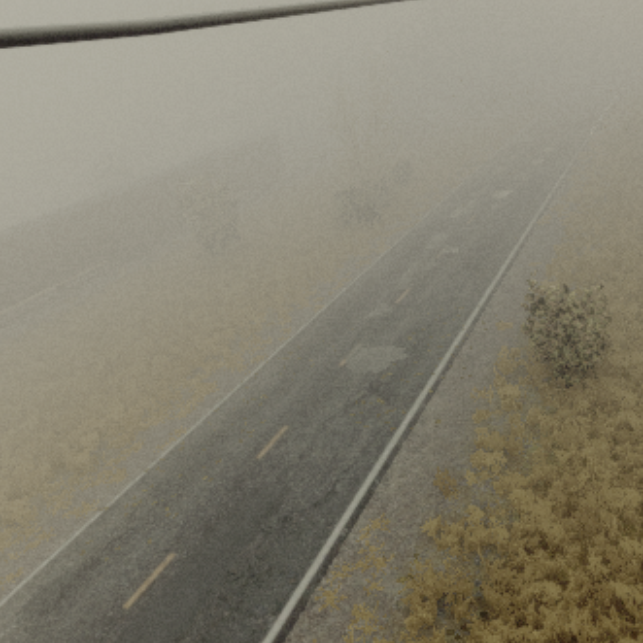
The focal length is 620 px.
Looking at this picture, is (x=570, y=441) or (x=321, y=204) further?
(x=321, y=204)

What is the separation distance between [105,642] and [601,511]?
34.7 ft

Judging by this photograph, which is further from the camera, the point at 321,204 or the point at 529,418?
the point at 321,204

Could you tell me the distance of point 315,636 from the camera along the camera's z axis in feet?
42.4

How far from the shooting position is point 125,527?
17.4 meters

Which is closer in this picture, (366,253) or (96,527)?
(96,527)

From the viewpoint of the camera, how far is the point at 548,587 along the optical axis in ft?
39.4

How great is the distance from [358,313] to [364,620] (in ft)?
47.9

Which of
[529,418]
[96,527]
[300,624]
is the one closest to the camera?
[300,624]

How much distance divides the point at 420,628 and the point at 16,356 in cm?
2702

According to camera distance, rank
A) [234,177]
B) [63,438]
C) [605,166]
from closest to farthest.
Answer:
[63,438]
[605,166]
[234,177]

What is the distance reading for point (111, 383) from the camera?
26654 millimetres

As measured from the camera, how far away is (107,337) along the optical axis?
106 ft

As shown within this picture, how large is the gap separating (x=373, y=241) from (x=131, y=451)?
19482mm

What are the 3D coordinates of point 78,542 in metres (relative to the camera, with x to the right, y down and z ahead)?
(-6.25, 5.59, 17.44)
